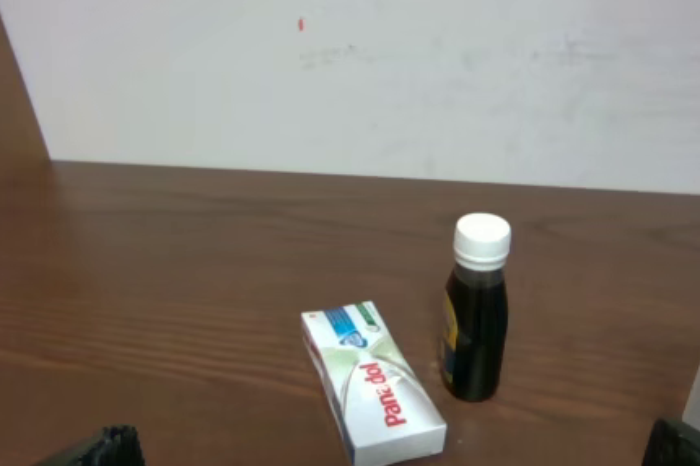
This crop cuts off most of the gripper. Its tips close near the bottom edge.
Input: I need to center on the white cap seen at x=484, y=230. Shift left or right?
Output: right
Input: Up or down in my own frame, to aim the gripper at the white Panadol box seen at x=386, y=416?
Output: down
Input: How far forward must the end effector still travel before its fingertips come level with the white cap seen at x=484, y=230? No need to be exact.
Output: 18 centimetres
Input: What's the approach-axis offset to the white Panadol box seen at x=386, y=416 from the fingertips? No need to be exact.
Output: 14 centimetres
